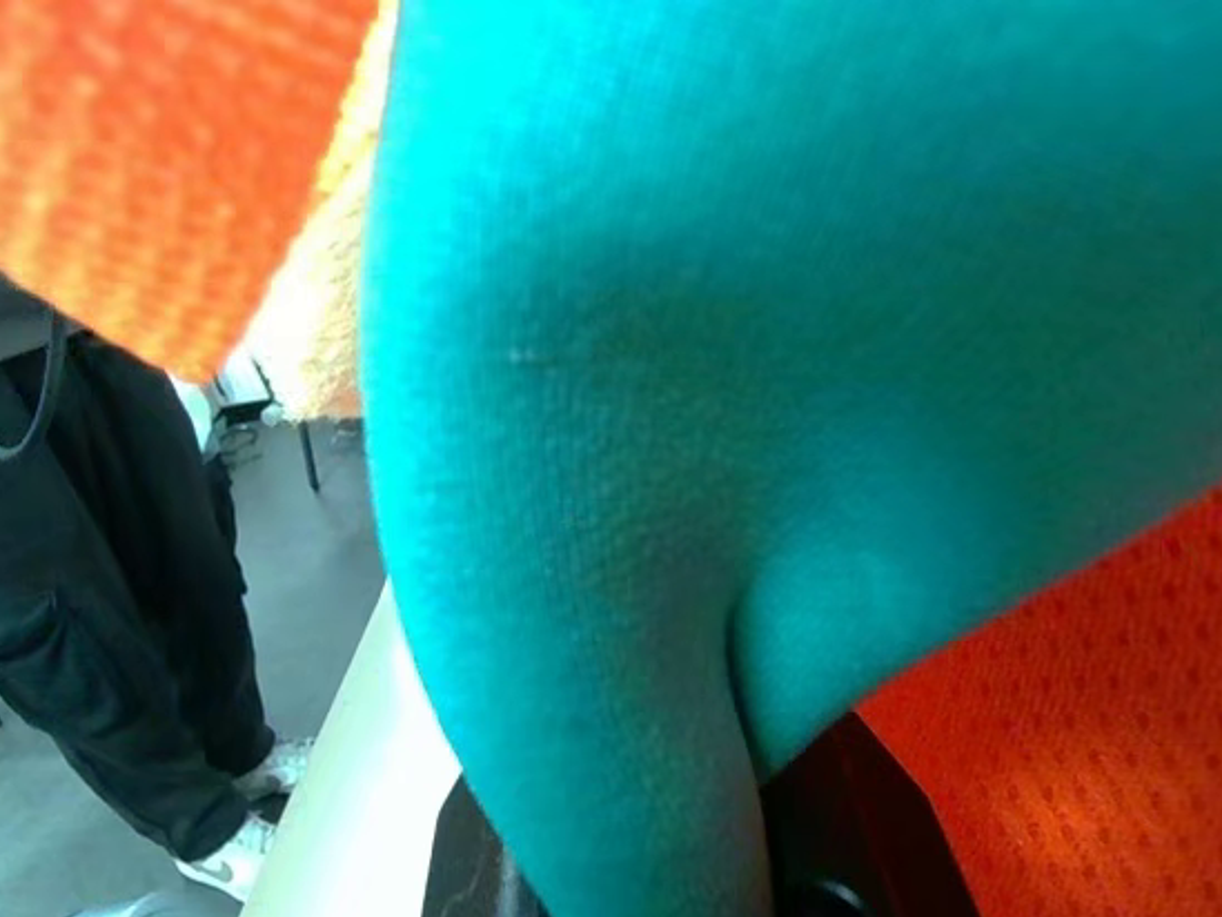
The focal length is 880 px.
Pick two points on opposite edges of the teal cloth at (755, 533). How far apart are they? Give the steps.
Actual size: about 5.1 cm
Edge pixels: (381, 533), (1134, 533)
Size in the image = 1134 - 381 = 753 px
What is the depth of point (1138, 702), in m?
0.10
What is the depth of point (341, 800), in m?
0.29
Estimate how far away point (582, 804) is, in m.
0.06
